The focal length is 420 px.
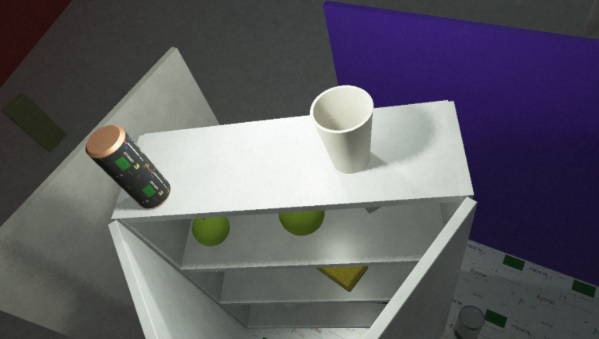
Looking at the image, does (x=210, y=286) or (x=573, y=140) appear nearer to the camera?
(x=210, y=286)

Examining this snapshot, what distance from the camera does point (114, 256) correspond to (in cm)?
116.1

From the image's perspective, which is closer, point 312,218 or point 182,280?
point 312,218

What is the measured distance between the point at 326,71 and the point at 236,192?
2.412m

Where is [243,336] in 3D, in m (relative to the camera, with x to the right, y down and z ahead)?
(-0.136, 0.408, 1.017)

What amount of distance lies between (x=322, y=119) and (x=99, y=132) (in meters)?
0.286

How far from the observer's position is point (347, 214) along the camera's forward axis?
30.41 inches

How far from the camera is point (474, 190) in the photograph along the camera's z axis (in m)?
1.517

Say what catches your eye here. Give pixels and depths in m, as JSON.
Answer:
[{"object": "cup", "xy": [344, 116], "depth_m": 0.566}, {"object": "can", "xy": [128, 166], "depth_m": 0.539}]

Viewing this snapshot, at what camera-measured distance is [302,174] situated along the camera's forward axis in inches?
23.42

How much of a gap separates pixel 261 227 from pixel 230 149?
0.205m

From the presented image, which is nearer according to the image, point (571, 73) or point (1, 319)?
point (571, 73)

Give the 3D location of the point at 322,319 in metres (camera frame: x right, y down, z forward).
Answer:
(0.060, 0.387, 1.071)

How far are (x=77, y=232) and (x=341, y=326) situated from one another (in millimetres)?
698

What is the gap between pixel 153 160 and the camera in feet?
2.212

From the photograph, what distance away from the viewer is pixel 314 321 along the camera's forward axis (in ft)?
3.520

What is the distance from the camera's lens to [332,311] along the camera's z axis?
1.078 m

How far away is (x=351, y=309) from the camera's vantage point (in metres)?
1.070
